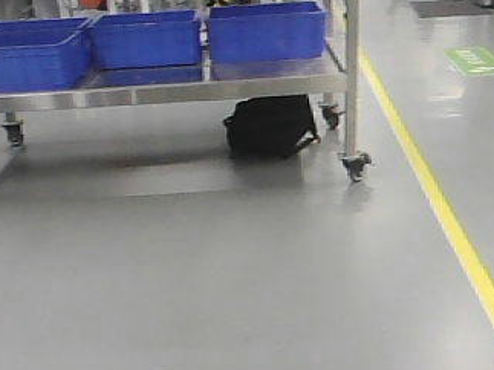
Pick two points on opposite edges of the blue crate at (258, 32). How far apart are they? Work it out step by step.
Real size: about 43.1 cm
Edge pixels: (209, 35), (325, 28)
Size in the image = sqrt((325 - 209)^2 + (35 - 28)^2) = 116 px
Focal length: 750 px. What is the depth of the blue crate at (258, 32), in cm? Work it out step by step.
Distance from the camera = focal length * real size / size in the image = 750 * 43.1 / 116 = 278.7 cm
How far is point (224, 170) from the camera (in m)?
2.870
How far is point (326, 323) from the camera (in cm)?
185.4
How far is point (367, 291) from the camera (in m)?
1.984
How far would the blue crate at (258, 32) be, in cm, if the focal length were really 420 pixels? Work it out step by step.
Distance from the camera = focal length * real size / size in the image = 420 * 43.1 / 116 = 156.1 cm
